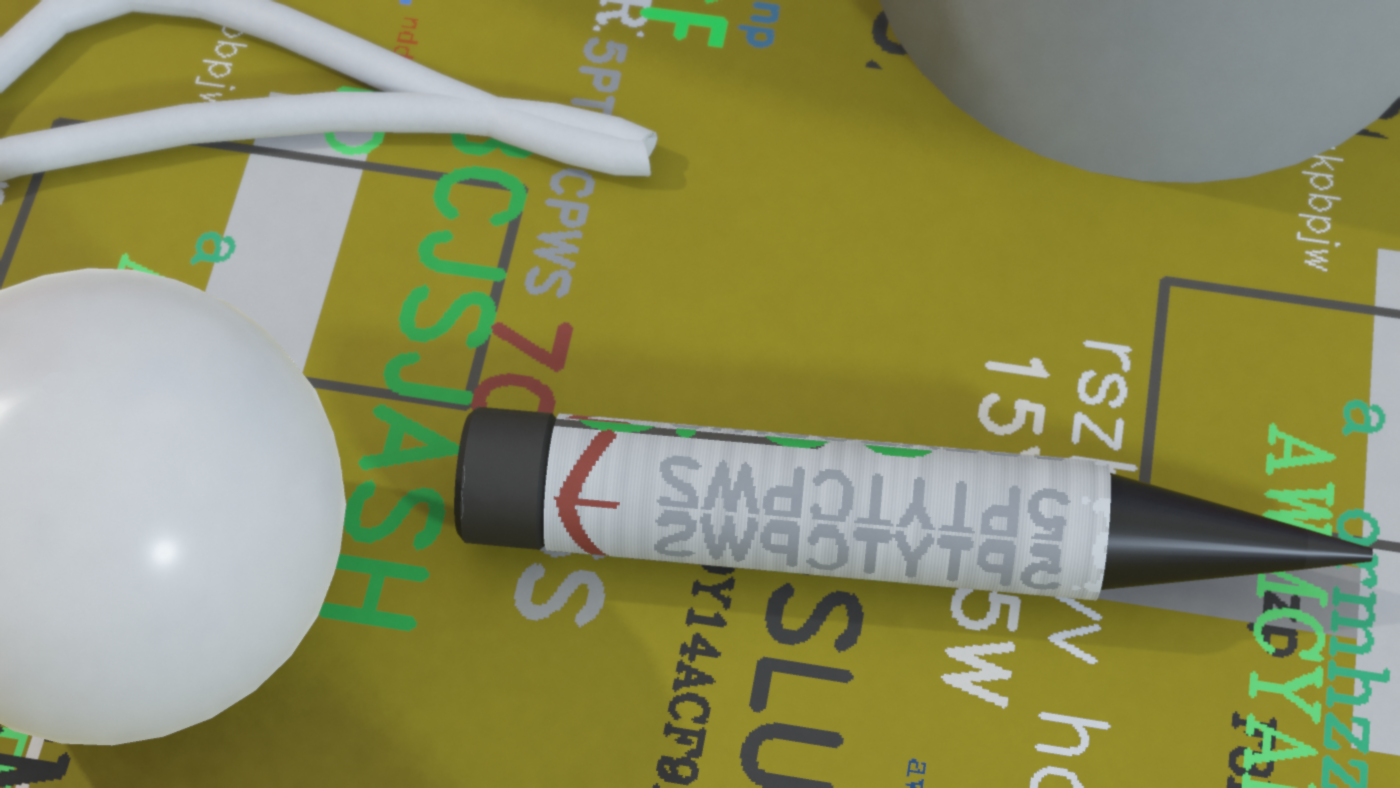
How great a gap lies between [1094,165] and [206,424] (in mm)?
141

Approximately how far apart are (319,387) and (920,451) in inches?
3.28

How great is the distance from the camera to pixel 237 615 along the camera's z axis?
0.298 m

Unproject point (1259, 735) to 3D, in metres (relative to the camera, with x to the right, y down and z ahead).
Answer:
(0.070, 0.043, 0.330)

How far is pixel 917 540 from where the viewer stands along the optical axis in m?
0.328

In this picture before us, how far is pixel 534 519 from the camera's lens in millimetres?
332

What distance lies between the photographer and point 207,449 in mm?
294

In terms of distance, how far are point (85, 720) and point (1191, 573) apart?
136 millimetres

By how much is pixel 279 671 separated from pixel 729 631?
2.27 inches

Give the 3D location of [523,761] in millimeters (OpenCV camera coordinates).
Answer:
(-22, 46, 329)

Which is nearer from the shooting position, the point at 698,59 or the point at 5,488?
the point at 5,488

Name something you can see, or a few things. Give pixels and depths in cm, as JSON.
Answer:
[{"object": "marker", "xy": [852, 508], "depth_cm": 32.8}]

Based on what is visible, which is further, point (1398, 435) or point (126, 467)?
point (1398, 435)

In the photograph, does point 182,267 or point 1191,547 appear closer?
point 1191,547

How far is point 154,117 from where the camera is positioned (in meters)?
0.374

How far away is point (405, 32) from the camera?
0.389 meters

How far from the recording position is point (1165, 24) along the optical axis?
1.131 ft

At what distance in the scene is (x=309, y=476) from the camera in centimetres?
30.5
